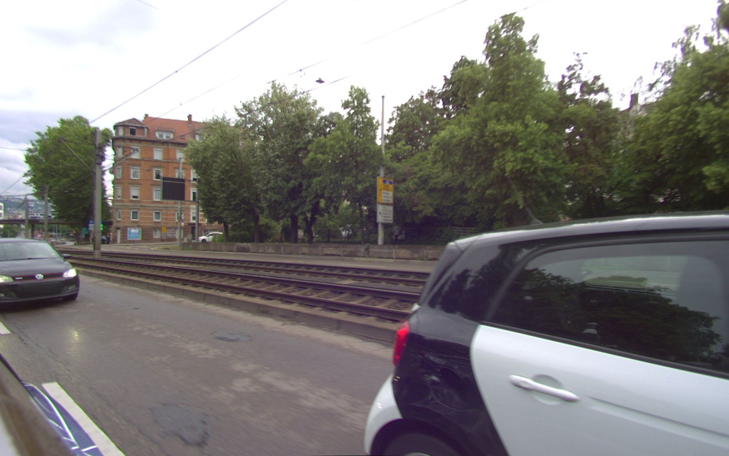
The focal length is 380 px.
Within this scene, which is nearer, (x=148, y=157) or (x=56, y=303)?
(x=56, y=303)

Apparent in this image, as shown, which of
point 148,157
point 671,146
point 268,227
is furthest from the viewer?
point 148,157

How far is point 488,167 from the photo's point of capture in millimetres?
19840

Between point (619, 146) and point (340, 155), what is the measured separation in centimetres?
1643

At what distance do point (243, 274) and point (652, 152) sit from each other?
724 inches

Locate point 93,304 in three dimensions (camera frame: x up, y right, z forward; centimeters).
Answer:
(-155, -546, 778)

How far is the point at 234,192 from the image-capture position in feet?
117

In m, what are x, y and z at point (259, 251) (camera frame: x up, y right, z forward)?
(-1.99, -8.27, 31.48)

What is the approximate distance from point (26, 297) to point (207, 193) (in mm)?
32125

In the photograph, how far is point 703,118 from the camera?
47.8ft

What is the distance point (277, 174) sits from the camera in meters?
30.0

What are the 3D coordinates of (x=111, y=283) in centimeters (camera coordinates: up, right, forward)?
(-158, -707, 1083)

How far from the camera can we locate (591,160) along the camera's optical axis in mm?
19520

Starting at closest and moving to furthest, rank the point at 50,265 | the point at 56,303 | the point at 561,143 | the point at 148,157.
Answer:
1. the point at 56,303
2. the point at 50,265
3. the point at 561,143
4. the point at 148,157

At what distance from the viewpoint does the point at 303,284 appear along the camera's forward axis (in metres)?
9.82

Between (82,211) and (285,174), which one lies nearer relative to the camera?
(285,174)

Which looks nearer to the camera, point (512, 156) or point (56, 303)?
point (56, 303)

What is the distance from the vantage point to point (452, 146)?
1987cm

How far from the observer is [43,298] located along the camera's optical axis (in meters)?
8.71

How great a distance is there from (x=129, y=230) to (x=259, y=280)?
62.0 meters

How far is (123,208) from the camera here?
62045mm

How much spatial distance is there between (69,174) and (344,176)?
6343 cm

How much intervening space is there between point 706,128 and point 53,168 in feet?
281
